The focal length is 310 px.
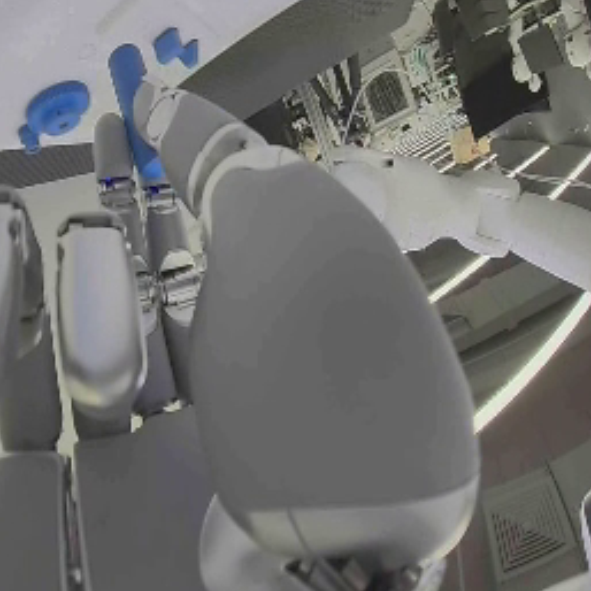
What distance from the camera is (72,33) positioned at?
0.13 meters

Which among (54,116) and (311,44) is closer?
(54,116)

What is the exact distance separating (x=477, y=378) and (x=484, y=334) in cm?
37.9

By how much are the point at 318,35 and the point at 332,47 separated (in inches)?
3.59

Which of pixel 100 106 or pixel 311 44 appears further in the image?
pixel 311 44

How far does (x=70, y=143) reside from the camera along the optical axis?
0.28 meters

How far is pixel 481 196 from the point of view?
0.45m

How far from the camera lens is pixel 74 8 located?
0.11 metres

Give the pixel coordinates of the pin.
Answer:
(132,90)

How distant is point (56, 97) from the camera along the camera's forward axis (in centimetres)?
17.0

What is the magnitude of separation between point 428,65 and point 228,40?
2852mm

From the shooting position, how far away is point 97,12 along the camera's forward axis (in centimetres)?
13.0

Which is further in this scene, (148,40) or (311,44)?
(311,44)

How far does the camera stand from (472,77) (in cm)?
203.6

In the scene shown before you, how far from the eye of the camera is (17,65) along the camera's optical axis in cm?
12.0

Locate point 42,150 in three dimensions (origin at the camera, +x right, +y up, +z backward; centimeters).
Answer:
(-28.7, 12.3, -25.6)

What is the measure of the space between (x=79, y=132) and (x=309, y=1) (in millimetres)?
290

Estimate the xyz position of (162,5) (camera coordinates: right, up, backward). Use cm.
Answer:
(-8.8, 16.0, -15.9)
